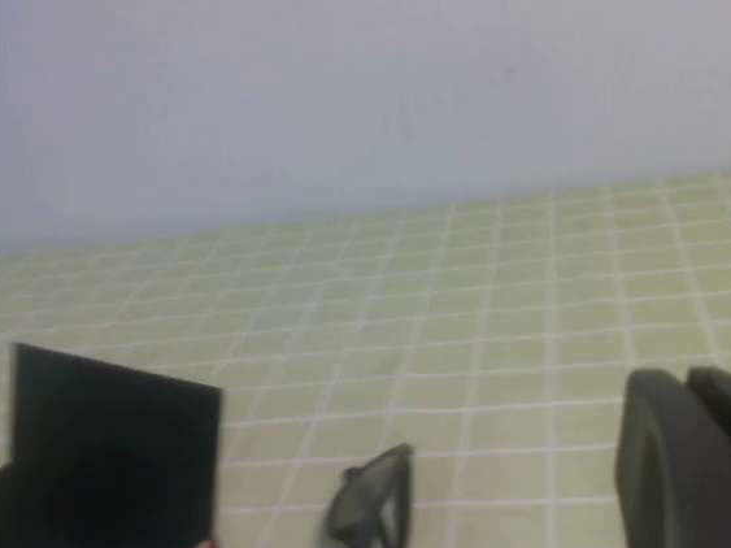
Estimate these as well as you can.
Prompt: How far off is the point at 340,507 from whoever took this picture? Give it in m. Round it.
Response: I'd say 0.42m.

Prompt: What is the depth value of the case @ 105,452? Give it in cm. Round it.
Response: Around 40cm.

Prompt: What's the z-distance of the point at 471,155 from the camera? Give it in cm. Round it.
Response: About 77cm from the camera.

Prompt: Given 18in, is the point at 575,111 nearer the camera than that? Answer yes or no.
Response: no

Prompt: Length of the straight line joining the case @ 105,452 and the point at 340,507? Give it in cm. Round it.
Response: It comes to 12cm.

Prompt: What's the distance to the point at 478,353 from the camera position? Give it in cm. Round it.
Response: 53cm or so.

